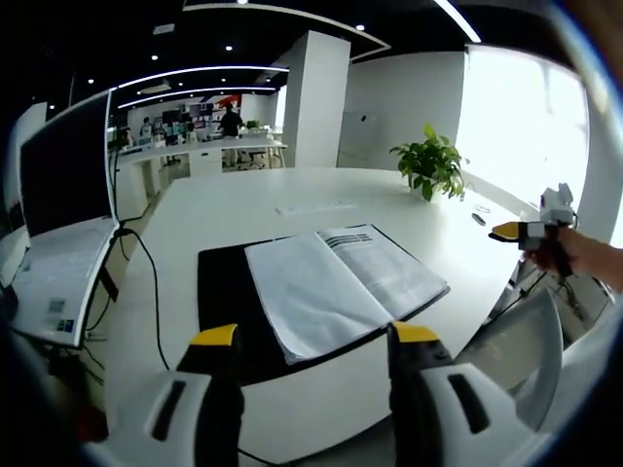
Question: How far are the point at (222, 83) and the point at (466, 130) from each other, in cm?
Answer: Approx. 674.9 cm

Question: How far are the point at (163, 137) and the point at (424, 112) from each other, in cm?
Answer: Approx. 586.9 cm

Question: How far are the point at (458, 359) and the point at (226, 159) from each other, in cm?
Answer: Approx. 474.7 cm

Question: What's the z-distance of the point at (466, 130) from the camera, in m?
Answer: Approx. 1.747 m

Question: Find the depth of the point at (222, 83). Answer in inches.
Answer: Approx. 189.8 in

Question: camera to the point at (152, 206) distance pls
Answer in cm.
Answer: Approx. 224.2 cm

